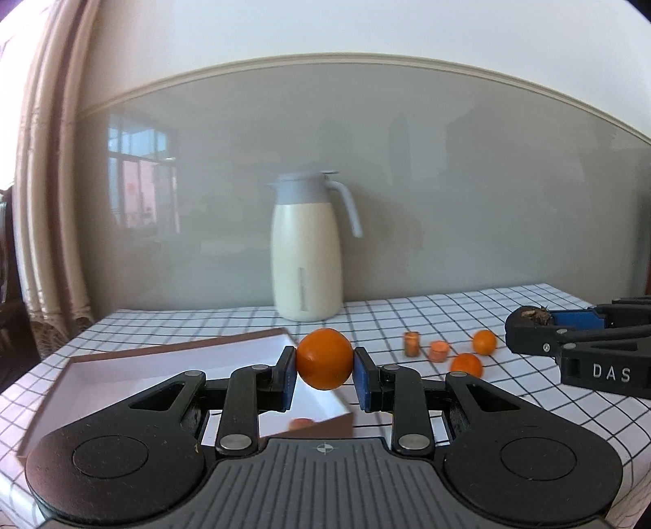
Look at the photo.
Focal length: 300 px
- Which one's nearer, the grey lid at (302, 190) or the point at (526, 187)?
- The grey lid at (302, 190)
- From where this photo was taken, how far away is the table at (406, 318)?
- Around 55.6 cm
- distance from camera to the point at (519, 493)?
- Around 3.8 cm
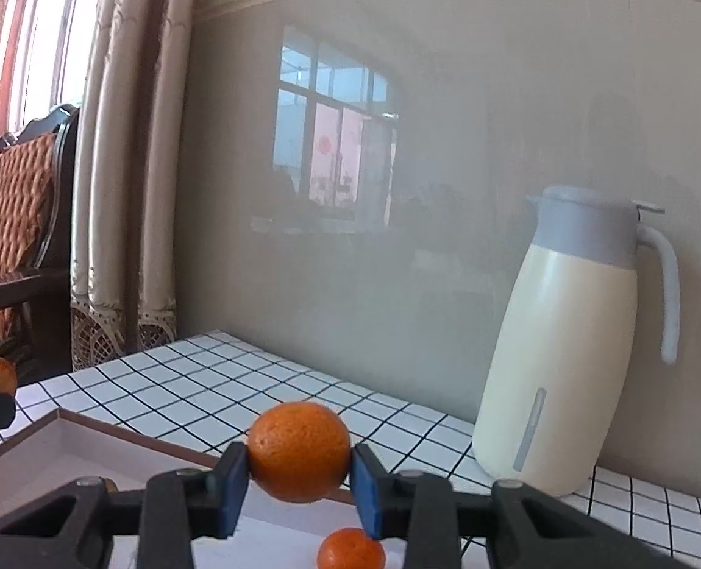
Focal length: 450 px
- Which one's nearer, the point at (24, 553) or the grey wall panel at (432, 176)?
- The point at (24, 553)
- From where this photo was taken, how far away is the point at (485, 225)?
- Around 49.0 cm
- distance from camera to the point at (412, 41)?
- Around 50.8 cm
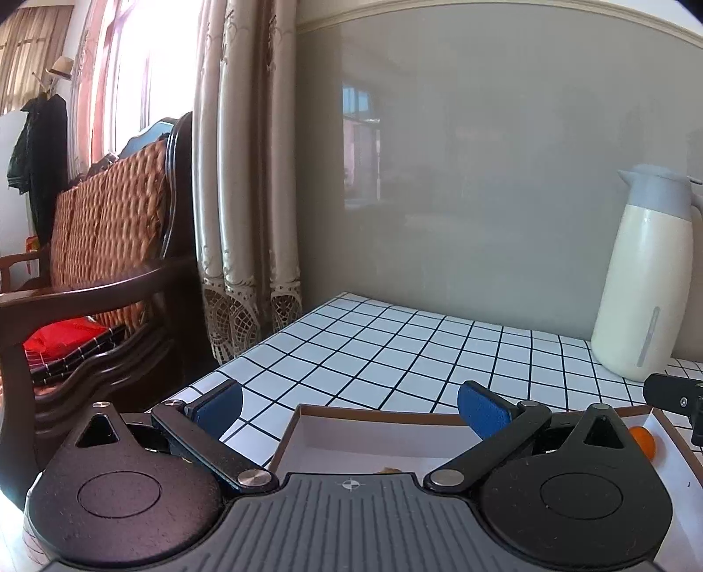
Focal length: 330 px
- Which one's nearer, the white box at (378, 429) or the point at (602, 147)?
- The white box at (378, 429)
- From where this photo was taken, how far away is the point at (150, 87)?
- Around 93.1 cm
- distance from camera to the point at (551, 274)?
- Around 43.4 cm
